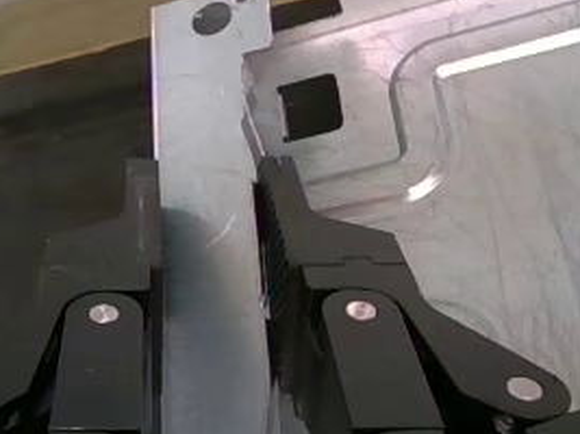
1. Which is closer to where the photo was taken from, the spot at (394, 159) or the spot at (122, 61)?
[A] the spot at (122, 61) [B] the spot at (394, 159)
B
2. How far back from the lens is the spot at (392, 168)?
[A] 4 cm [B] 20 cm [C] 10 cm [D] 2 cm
B
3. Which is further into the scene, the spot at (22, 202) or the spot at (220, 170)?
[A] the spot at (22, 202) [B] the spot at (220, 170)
A
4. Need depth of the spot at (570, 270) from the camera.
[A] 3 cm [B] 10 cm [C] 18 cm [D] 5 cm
C
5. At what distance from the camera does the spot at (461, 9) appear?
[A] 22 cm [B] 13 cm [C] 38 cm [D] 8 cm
A
